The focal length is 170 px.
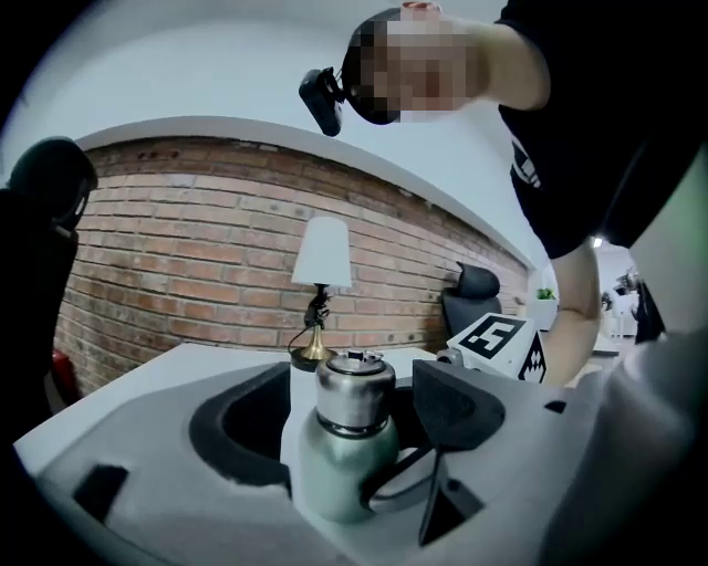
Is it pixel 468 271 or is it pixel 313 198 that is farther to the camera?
pixel 468 271

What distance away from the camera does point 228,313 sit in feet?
1.41

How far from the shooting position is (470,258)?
0.94 meters

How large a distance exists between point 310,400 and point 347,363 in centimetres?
24.3

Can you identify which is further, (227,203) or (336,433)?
(227,203)

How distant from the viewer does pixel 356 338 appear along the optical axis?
0.59 metres

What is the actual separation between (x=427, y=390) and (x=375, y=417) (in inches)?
1.76

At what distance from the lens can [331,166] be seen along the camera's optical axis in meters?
0.59

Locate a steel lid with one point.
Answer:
[354,388]

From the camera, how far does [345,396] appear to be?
0.283 ft

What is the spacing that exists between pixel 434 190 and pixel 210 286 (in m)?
0.94

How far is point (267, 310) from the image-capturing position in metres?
0.48

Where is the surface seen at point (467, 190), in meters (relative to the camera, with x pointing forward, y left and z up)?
(0.735, -0.603, 0.493)

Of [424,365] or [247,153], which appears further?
[247,153]

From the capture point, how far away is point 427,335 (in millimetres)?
731

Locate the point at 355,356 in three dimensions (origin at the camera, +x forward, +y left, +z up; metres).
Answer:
(0.110, 0.000, -0.052)

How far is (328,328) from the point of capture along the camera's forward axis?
1.806 feet

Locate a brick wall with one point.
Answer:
[200, 242]

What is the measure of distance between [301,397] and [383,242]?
59.0cm
